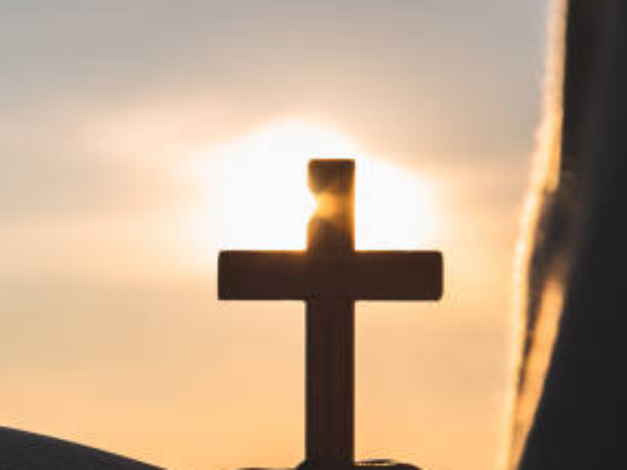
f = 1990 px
max dimension of the cross horizontal beam seen at [329, 275] (centimetres) = 6.6
lens-to-cross horizontal beam seen at [329, 275] distance (centimetres) = 58.8
the cross vertical beam seen at [329, 301] tip-to-tip length (centimetres) = 9.0
